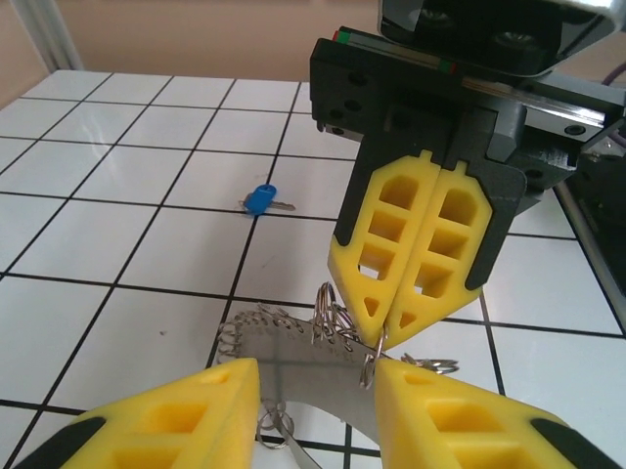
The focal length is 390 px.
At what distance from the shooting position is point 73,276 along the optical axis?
12.91 inches

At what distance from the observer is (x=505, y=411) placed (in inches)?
2.60

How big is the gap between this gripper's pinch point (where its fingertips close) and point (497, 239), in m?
0.071

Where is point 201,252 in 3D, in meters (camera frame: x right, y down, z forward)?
(-0.098, 0.014, 0.346)

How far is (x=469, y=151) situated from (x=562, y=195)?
1.140ft

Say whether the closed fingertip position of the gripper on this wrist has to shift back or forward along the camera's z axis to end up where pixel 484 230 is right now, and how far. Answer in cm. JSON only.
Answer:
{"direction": "forward", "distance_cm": 2.7}

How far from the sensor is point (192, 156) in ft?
1.471

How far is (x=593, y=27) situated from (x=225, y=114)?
1.601ft

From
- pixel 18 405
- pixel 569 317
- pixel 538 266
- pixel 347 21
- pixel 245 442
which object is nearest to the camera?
pixel 245 442

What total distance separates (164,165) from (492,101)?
38.9cm

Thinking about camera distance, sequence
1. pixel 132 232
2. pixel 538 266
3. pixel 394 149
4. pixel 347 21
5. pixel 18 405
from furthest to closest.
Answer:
pixel 347 21, pixel 132 232, pixel 538 266, pixel 18 405, pixel 394 149

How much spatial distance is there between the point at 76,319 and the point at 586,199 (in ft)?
1.539

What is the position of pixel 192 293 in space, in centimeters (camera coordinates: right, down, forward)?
(-9.7, 4.6, 31.5)

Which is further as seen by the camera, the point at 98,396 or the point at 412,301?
the point at 98,396

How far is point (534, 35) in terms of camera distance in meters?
0.082

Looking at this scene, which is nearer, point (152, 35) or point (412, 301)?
point (412, 301)

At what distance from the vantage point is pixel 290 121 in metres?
0.502

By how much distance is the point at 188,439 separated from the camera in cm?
6.0

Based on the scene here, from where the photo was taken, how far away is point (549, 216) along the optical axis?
1.231ft

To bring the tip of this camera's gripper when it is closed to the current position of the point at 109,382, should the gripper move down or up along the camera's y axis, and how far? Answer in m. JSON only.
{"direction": "down", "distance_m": 0.066}

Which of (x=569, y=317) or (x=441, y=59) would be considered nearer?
(x=441, y=59)

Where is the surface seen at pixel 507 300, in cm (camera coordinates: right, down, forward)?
(15.7, 5.1, 30.8)

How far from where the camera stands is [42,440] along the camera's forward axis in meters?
0.240

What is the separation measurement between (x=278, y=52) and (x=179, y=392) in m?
0.625

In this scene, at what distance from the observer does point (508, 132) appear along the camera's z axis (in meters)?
0.117

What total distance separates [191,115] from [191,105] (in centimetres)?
2.9

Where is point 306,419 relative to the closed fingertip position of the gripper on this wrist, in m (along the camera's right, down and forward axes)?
(-0.004, 0.083, 0.152)
